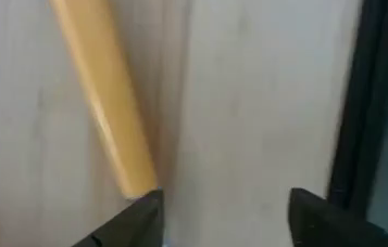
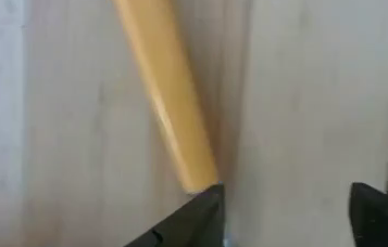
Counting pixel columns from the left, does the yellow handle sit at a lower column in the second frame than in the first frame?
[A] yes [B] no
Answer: [B]
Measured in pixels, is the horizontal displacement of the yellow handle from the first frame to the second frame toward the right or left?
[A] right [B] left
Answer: [A]
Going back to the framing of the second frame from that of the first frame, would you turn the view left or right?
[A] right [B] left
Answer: [B]
